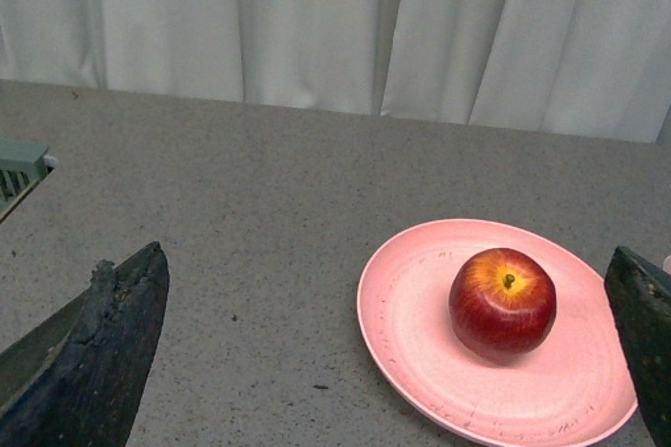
Q: Seen from the wrist camera, should the robot steer its gripper left or right to retreat from the apple?
A: left
Q: In the camera image, does the apple fail to be on the gripper's right?
A: no
